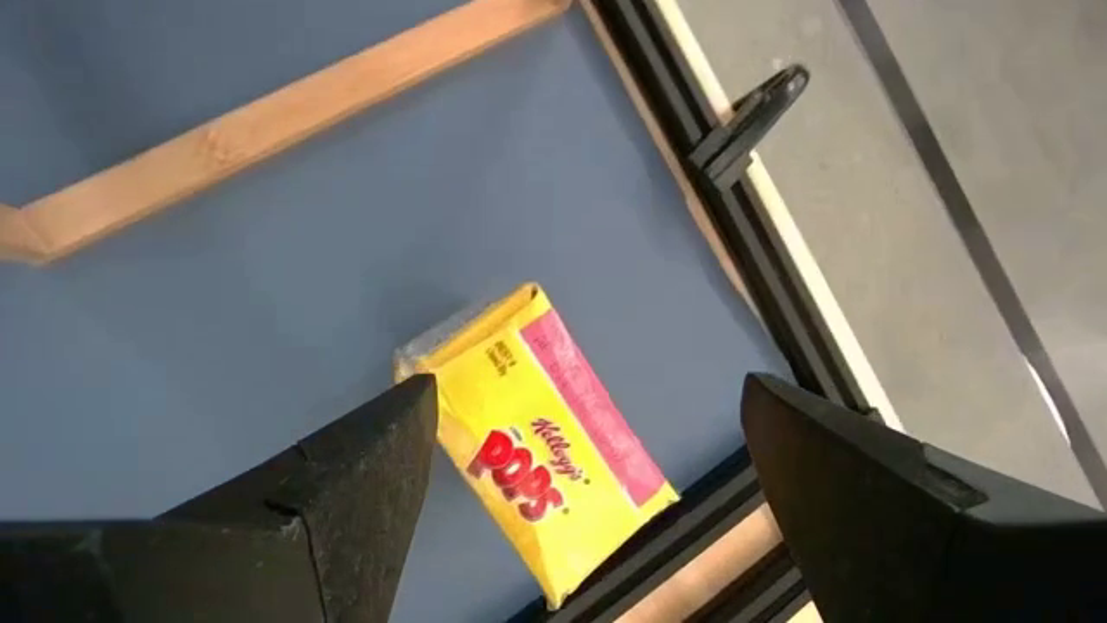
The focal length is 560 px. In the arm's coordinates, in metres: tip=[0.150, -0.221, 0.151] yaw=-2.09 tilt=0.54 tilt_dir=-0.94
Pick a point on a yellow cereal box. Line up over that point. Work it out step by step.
Yellow cereal box: pixel (540, 442)
Spot straight below the gripper: (562, 395)
Gap right in the image ≈ -0.005 m
Gap up in the image ≈ -0.011 m
Image right, in the arm's axes = (cos(yaw), sin(yaw)) = (cos(-2.09), sin(-2.09)) = (-0.496, -0.868)
Image up, in the arm's axes = (-sin(yaw), cos(yaw)) = (0.868, -0.496)
Move = gap right × image right + gap up × image up = -0.005 × (-0.496, -0.868) + (-0.011) × (0.868, -0.496) = (-0.007, 0.010) m
Goal = tip + move = (0.150, -0.221) + (-0.007, 0.010) = (0.143, -0.211) m
Length of the move = √((-0.007)² + 0.010²) = 0.012 m
Lined up before moving (within 0.02 m)? 0.012 < 0.02, so yes
